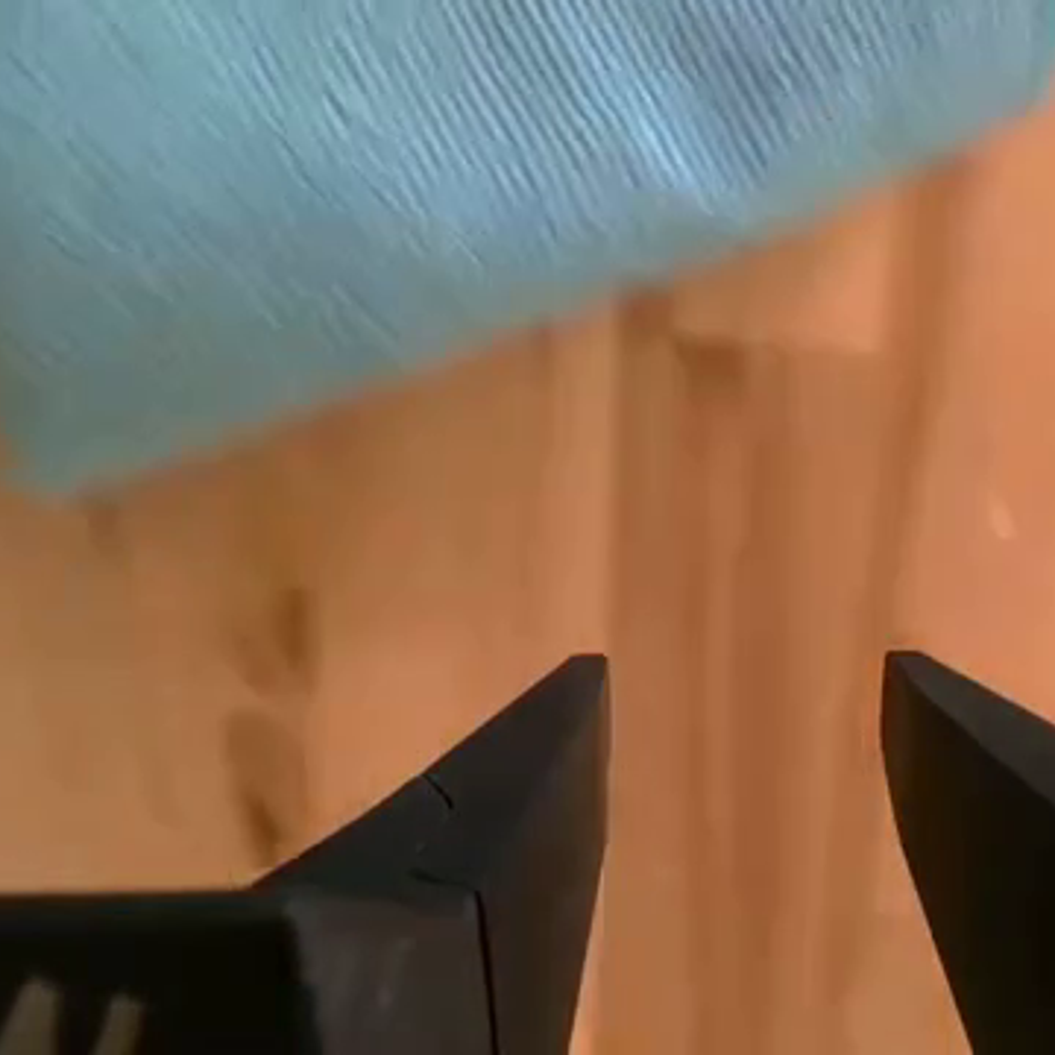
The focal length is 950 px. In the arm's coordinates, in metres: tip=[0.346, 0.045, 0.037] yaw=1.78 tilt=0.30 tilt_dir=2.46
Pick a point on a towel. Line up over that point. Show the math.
Towel: pixel (446, 177)
Going straight down, the gripper lands at: (662, 595)
Offset right in the picture ≈ -0.032 m
Offset up in the picture ≈ 0.060 m
Picture right, in the arm's axes = (cos(yaw), sin(yaw)) = (cos(1.78), sin(1.78)) = (-0.208, 0.978)
Picture up, in the arm's axes = (-sin(yaw), cos(yaw)) = (-0.978, -0.208)
Move = offset right × picture right + offset up × picture up = -0.032 × (-0.208, 0.978) + 0.060 × (-0.978, -0.208) = (-0.052, -0.044) m
Goal = tip + move = (0.346, 0.045) + (-0.052, -0.044) = (0.294, 0.001) m
Length of the move = √((-0.052)² + (-0.044)²) = 0.068 m
Lined up already (within 0.02 m)? 0.068 ≥ 0.02, so no
